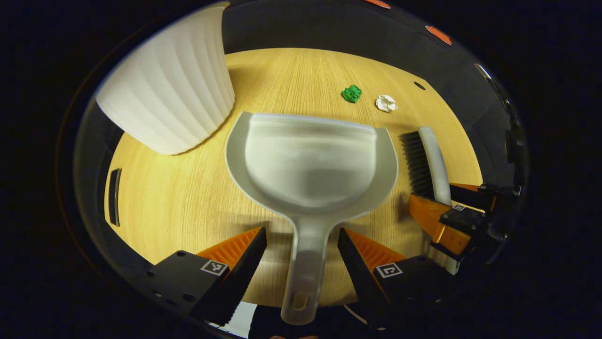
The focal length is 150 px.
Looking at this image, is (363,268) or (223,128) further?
(223,128)

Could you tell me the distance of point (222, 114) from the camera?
0.593ft

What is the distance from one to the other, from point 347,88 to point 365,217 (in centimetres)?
25.2

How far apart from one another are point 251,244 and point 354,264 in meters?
0.083

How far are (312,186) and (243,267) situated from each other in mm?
128

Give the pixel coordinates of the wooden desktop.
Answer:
(178, 197)

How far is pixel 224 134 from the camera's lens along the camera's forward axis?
20.1 centimetres

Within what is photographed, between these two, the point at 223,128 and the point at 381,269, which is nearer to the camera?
the point at 381,269

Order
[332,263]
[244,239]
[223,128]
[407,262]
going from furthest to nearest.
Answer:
[223,128], [332,263], [244,239], [407,262]

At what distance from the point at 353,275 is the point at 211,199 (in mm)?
184

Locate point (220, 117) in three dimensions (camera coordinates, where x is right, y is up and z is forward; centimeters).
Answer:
(-11.4, 8.8, 18.1)

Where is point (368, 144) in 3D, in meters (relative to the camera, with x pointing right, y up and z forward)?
(0.099, 0.045, 0.203)

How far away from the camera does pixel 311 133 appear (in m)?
0.196

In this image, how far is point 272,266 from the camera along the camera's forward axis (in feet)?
0.479

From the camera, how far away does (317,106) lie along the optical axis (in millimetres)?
235

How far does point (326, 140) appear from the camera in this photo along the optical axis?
0.654 feet

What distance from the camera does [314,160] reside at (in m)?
0.192

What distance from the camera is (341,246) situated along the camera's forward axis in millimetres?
129
